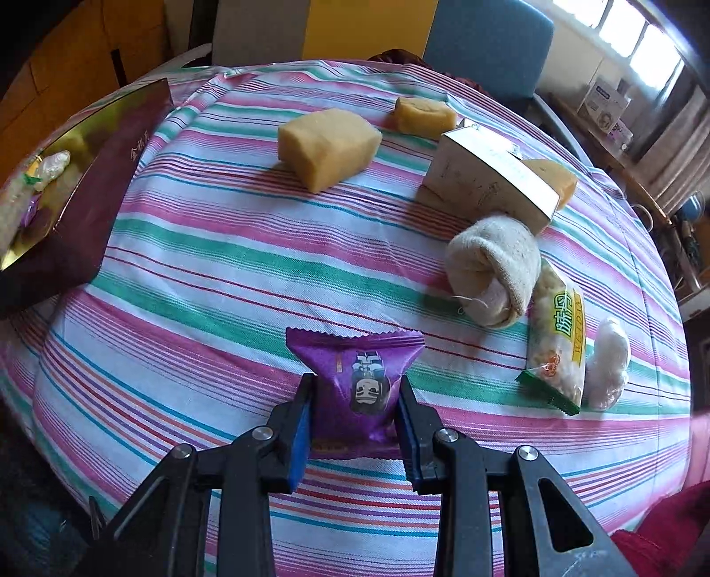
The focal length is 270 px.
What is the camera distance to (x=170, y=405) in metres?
0.11

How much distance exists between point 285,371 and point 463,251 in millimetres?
109

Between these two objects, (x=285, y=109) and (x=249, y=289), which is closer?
(x=249, y=289)

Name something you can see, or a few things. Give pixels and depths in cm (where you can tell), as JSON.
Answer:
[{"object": "green-ended cracker packet", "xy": [557, 351], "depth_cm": 12.5}, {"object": "rolled sock", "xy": [493, 275], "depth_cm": 12.3}, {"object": "maroon-walled box", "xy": [98, 187]}, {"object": "white carton", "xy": [493, 178], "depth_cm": 14.9}, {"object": "cloth", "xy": [222, 266], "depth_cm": 14.3}, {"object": "purple snack packet", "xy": [360, 373], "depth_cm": 9.4}]

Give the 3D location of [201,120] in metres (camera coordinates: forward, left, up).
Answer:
(0.199, 0.158, 0.197)

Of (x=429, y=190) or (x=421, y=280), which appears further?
(x=429, y=190)

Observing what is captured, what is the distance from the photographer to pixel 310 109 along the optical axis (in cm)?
22.9

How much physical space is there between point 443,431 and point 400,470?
52mm

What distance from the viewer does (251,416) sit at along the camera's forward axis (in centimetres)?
11.4

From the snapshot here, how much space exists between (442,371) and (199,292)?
139 millimetres

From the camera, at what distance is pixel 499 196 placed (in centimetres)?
15.4

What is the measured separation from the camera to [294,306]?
14.1 cm

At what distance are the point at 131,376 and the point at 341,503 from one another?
4.95 inches

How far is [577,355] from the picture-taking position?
125mm

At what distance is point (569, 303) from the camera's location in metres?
0.14

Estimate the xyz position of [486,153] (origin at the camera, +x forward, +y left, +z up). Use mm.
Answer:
(152, -93, 109)

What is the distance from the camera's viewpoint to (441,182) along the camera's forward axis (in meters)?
0.18

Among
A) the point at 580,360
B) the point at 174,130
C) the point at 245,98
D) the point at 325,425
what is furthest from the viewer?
the point at 245,98
